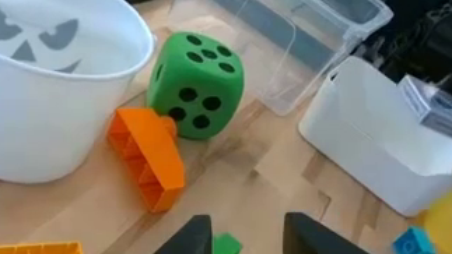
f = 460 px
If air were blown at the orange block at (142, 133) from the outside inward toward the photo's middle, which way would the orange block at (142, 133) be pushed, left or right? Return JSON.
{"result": "right"}

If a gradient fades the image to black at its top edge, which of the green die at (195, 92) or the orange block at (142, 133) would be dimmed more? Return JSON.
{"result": "the green die"}

